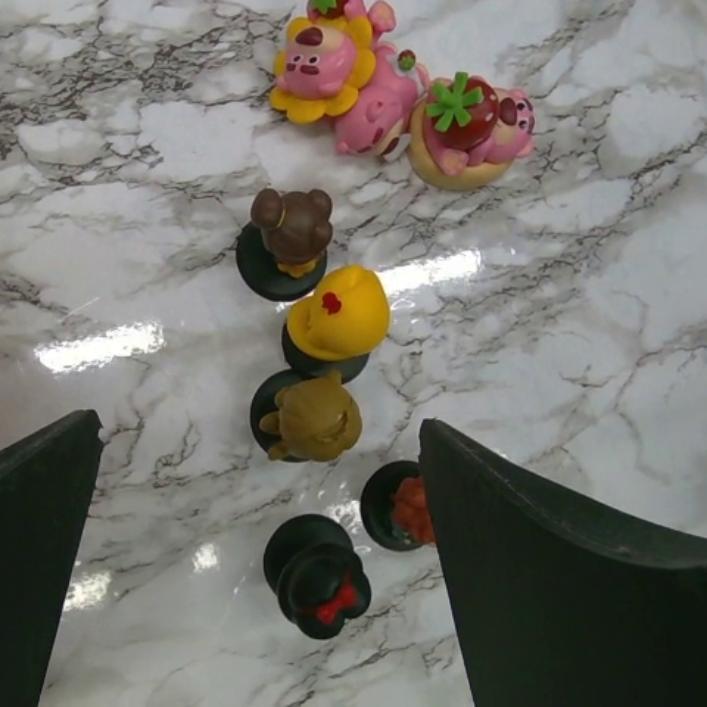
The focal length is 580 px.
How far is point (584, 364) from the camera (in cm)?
32.4
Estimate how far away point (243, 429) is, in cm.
29.0
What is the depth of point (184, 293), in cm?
28.8
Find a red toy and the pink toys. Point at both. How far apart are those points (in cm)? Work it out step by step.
Red toy: pixel (404, 508), depth ≈ 26.0 cm
Pink toys: pixel (323, 62), depth ≈ 26.8 cm
Gap in the image plane ≈ 20.9 cm
Depth gap = 26.8 - 26.0 = 0.8 cm
Total distance = √(gap in the image plane² + depth gap²) = √(20.9² + 0.8²) = 20.9 cm
